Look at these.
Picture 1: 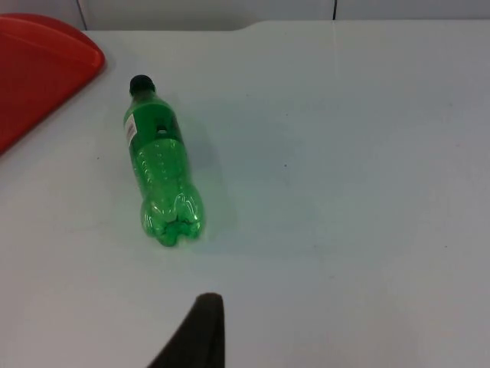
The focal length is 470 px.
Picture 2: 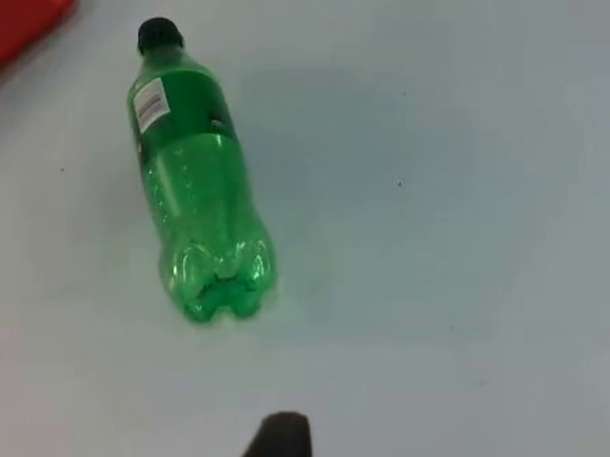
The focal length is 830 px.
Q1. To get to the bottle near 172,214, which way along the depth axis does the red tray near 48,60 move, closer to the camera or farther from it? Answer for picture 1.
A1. closer

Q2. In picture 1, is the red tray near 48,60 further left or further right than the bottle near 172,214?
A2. left

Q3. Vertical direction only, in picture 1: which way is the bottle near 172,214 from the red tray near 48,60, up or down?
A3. down

